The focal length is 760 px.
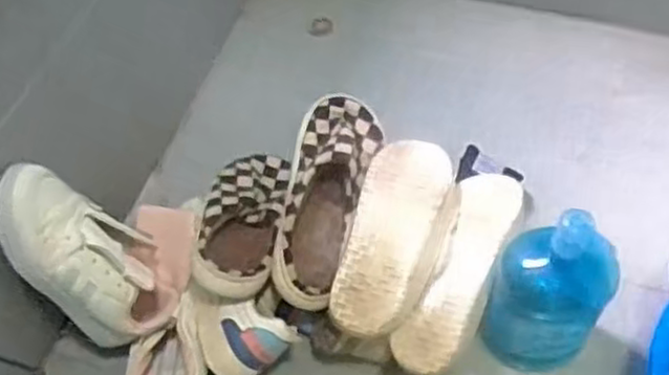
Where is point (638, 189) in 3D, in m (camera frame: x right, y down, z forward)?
(0.393, 0.002, 0.993)

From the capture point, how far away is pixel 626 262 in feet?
3.025

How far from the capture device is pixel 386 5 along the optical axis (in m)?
1.201

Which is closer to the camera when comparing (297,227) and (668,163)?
(297,227)

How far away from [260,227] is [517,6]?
61.3 centimetres

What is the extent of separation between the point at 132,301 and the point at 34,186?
15.0 cm

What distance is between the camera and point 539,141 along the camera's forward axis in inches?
40.22

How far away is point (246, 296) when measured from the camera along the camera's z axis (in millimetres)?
820

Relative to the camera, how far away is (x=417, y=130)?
1045mm

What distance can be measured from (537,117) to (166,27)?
513 millimetres

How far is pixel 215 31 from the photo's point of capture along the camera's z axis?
107.4 centimetres

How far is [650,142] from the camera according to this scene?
3.396 feet

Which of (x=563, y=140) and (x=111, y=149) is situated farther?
(x=563, y=140)

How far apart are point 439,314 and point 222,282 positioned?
230 millimetres

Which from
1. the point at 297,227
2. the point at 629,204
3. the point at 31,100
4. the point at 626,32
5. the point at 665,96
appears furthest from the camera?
the point at 626,32

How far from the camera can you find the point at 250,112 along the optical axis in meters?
1.100

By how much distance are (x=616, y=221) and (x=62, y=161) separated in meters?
0.667

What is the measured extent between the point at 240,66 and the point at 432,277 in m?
0.459

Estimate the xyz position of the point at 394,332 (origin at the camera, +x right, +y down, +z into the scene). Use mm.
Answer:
(63, 152, 796)

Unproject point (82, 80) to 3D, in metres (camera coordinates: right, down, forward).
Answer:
(-0.279, -0.119, 0.842)

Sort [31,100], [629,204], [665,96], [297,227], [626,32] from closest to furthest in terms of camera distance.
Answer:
[31,100], [297,227], [629,204], [665,96], [626,32]

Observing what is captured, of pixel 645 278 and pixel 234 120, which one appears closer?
pixel 645 278

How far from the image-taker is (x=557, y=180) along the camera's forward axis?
0.990m
